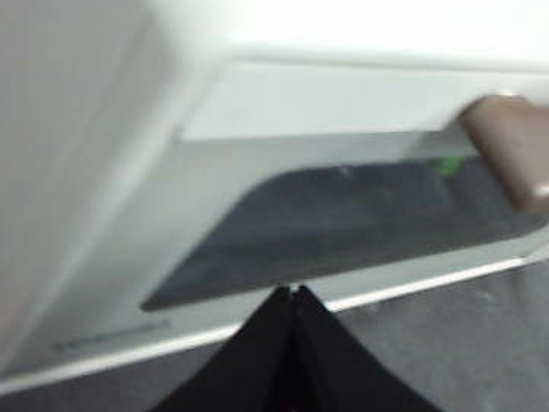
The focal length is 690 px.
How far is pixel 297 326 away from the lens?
4.44 inches

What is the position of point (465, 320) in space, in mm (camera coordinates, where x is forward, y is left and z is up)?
(403, -110, -66)

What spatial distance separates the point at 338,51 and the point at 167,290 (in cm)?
10.8

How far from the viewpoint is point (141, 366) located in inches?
11.56

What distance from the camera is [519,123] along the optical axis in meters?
0.163

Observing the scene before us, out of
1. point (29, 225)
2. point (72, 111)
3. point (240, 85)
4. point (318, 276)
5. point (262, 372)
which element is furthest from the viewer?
point (318, 276)

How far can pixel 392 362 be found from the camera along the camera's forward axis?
14.19 inches

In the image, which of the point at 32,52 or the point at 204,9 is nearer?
the point at 204,9

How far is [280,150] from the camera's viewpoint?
0.512 ft

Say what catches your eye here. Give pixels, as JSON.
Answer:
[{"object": "green cap", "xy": [450, 163]}]

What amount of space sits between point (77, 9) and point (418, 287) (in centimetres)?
26.9

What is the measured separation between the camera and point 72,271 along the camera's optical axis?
6.45 inches

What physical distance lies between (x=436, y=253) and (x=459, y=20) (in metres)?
0.181

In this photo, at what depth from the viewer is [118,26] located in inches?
4.86

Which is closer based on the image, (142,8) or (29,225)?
(142,8)

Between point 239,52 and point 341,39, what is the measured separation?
0.076ft

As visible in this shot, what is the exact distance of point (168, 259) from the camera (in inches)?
7.25

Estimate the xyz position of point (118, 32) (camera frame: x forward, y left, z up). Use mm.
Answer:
(124, 28, 31)
